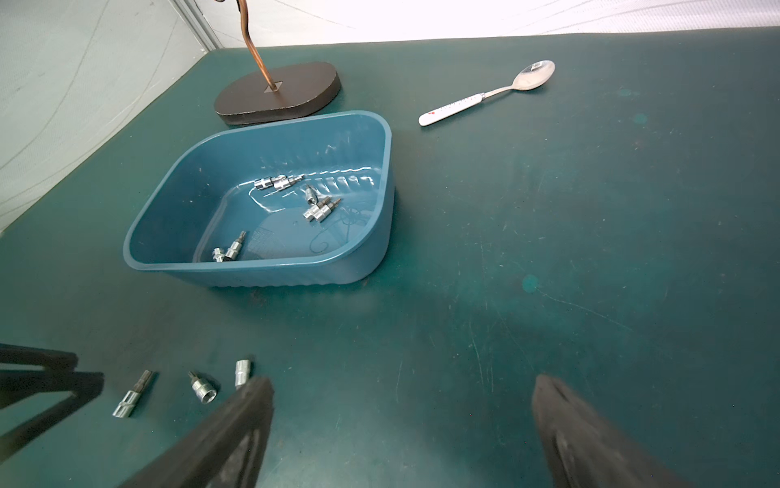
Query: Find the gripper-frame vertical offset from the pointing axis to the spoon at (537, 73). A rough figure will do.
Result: The gripper should go 0.11 m up.
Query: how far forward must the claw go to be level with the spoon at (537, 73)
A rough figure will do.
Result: Close to 0.35 m.
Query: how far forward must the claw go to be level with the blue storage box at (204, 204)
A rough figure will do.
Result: Close to 0.25 m.
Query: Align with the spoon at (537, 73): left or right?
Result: My answer: right.
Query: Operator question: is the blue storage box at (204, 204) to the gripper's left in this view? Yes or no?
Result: yes
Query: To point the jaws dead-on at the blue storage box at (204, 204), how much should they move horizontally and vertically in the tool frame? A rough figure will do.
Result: Shift 0.23 m left and 0.02 m down.
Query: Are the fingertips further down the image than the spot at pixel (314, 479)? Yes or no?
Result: No.
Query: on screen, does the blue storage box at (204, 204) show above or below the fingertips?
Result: In the image, the blue storage box at (204, 204) is above the fingertips.
